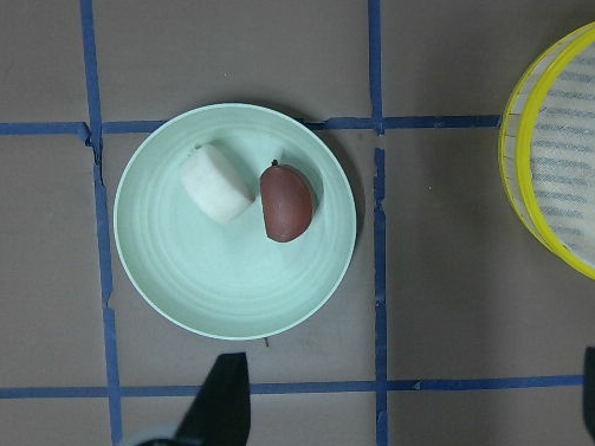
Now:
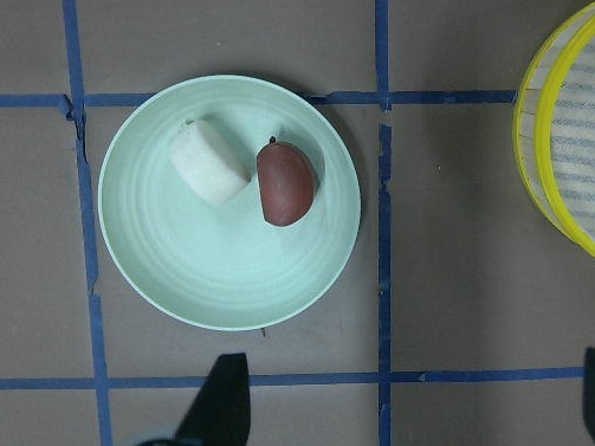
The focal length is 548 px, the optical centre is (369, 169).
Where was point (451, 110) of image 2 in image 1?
[440, 133]
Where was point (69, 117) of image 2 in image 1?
[87, 143]
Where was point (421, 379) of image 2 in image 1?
[416, 387]
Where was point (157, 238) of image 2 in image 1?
[168, 254]
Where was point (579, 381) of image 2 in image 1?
[570, 387]
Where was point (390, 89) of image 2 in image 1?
[384, 115]
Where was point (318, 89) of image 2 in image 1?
[317, 115]
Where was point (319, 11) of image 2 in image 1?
[318, 43]
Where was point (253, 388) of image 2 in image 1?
[255, 396]
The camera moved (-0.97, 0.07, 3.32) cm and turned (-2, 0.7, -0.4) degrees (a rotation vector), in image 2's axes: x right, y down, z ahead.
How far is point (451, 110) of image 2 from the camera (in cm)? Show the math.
In image 1: (440, 133)
Lens distortion: small
Corrected for the turn = (440, 133) rotated by (2, -0.7, 0.4) degrees = (434, 114)
Shift in x = 434 − 451 = -17 px
Pixels from centre = 434 − 369 = 65 px
Depth = (focal length × move right − pixels from centre × move ahead) ÷ shift = (548 × (-0.97) − 65 × 3.32) ÷ (-17) = (-531.56 − 215.8) ÷ (-17) = -747.36 ÷ (-17) = 44.0 cm
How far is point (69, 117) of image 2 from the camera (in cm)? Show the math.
In image 1: (87, 143)
Lens distortion: small
Corrected for the turn = (87, 143) rotated by (2, -0.7, 0.4) degrees = (78, 122)
Shift in x = 78 − 69 = 9 px, too small to triangulate
Depth by eye ≈ 43.6 cm
